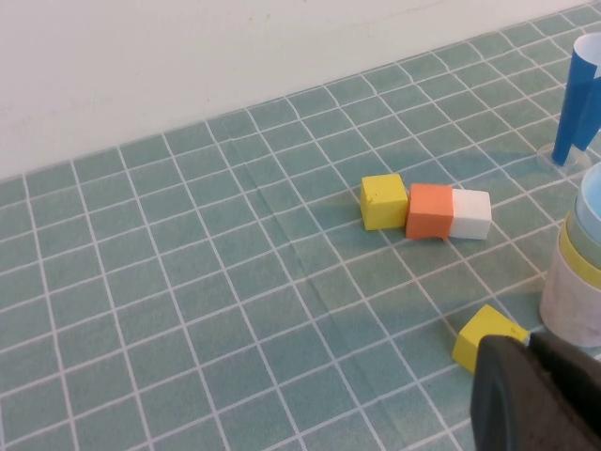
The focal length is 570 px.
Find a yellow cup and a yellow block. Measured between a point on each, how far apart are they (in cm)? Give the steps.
Yellow cup: pixel (577, 262), depth ≈ 37.4 cm
Yellow block: pixel (385, 202), depth ≈ 49.5 cm
Offset across the image ≈ 11.6 cm
Depth offset = 49.5 - 37.4 = 12.1 cm
Straight-line distance = √(offset across the image² + depth offset²) = √(11.6² + 12.1²) = 16.8 cm
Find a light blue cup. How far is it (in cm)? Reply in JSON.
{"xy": [587, 216], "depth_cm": 35.2}
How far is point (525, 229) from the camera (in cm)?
51.5
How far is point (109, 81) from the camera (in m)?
0.565
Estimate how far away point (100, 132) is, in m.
0.597
